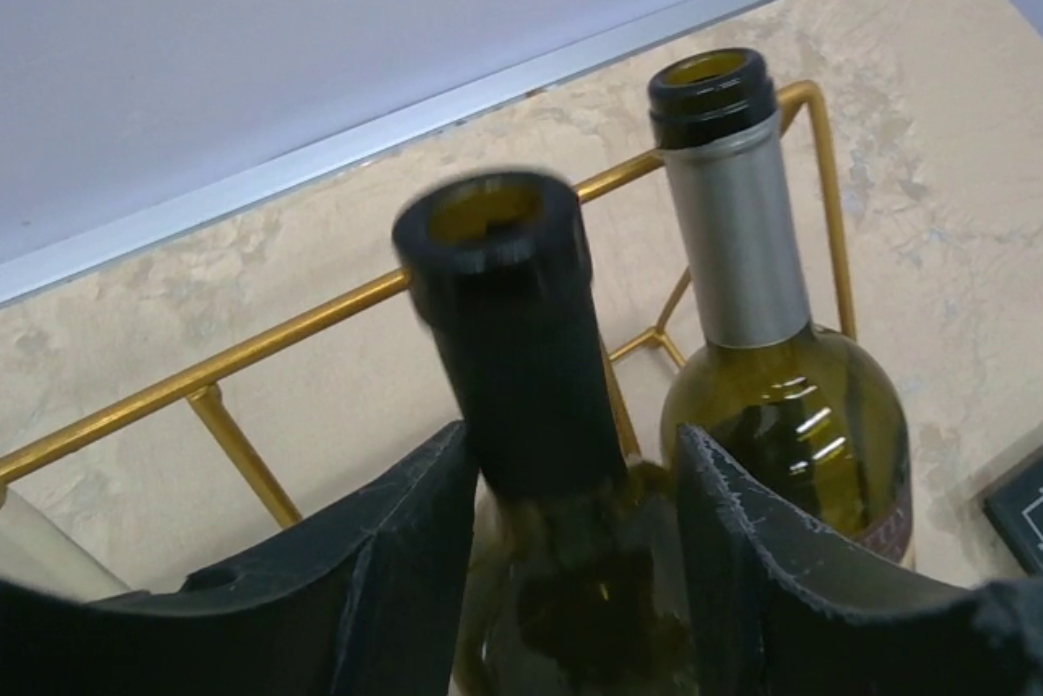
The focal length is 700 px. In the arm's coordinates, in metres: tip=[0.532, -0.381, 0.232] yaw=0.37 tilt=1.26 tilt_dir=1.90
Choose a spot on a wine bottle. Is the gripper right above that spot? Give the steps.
Wine bottle: at (575, 638)
Where the gripper would land: (576, 437)
Gap right in the image ≈ 0.002 m
Gap up in the image ≈ -0.039 m
Image right, in the arm's axes = (cos(yaw), sin(yaw)) = (cos(0.37), sin(0.37)) = (0.932, 0.362)
Image up, in the arm's axes = (-sin(yaw), cos(yaw)) = (-0.362, 0.932)
Move = gap right × image right + gap up × image up = 0.002 × (0.932, 0.362) + (-0.039) × (-0.362, 0.932) = (0.016, -0.036) m
Goal = tip + move = (0.532, -0.381) + (0.016, -0.036) = (0.548, -0.417) m
Length of the move = √(0.016² + (-0.036)²) = 0.039 m
Lined up (within 0.02 m)? 0.039 ≥ 0.02, so no
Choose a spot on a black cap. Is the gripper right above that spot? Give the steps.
Black cap: at (710, 93)
Where the gripper would land: (576, 437)
Gap right in the image ≈ 0.023 m
Gap up in the image ≈ 0.065 m
Image right, in the arm's axes = (cos(yaw), sin(yaw)) = (cos(0.37), sin(0.37)) = (0.932, 0.362)
Image up, in the arm's axes = (-sin(yaw), cos(yaw)) = (-0.362, 0.932)
Move = gap right × image right + gap up × image up = 0.023 × (0.932, 0.362) + 0.065 × (-0.362, 0.932) = (-0.002, 0.069) m
Goal = tip + move = (0.532, -0.381) + (-0.002, 0.069) = (0.530, -0.312) m
Length of the move = √((-0.002)² + 0.069²) = 0.069 m
Lined up (within 0.02 m)? 0.069 ≥ 0.02, so no
